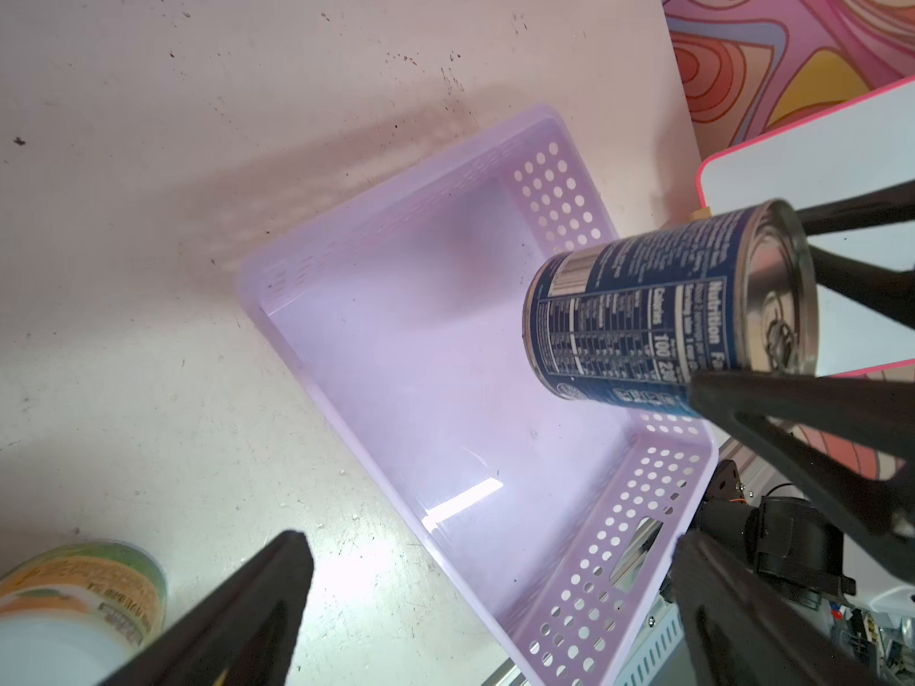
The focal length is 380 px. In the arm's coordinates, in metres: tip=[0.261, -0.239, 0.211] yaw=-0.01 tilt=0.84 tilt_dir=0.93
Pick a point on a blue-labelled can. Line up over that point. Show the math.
Blue-labelled can: pixel (657, 306)
Spot straight below the gripper: (329, 463)
Offset right in the picture ≈ 0.084 m
Offset up in the picture ≈ 0.072 m
Picture right, in the arm's axes = (cos(yaw), sin(yaw)) = (cos(-0.01), sin(-0.01)) = (1.000, -0.010)
Picture up, in the arm's axes = (-sin(yaw), cos(yaw)) = (0.010, 1.000)
Move = offset right * picture right + offset up * picture up = 0.084 * (1.000, -0.010) + 0.072 * (0.010, 1.000) = (0.085, 0.071) m
Goal = tip + move = (0.261, -0.239) + (0.085, 0.071) = (0.346, -0.168) m
Length of the move = sqrt(0.085^2 + 0.071^2) = 0.111 m
Lined up before the move (within 0.02 m)? 0.111 >= 0.02, so no
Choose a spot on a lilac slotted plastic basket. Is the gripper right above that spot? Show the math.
Lilac slotted plastic basket: pixel (524, 479)
Spot straight below the gripper: (329, 463)
Offset right in the picture ≈ 0.163 m
Offset up in the picture ≈ -0.023 m
Picture right, in the arm's axes = (cos(yaw), sin(yaw)) = (cos(-0.01), sin(-0.01)) = (1.000, -0.010)
Picture up, in the arm's axes = (-sin(yaw), cos(yaw)) = (0.010, 1.000)
Move = offset right * picture right + offset up * picture up = 0.163 * (1.000, -0.010) + (-0.023) * (0.010, 1.000) = (0.163, -0.025) m
Goal = tip + move = (0.261, -0.239) + (0.163, -0.025) = (0.424, -0.264) m
Length of the move = sqrt(0.163^2 + (-0.025)^2) = 0.165 m
Lined up (within 0.02 m)? 0.165 >= 0.02, so no
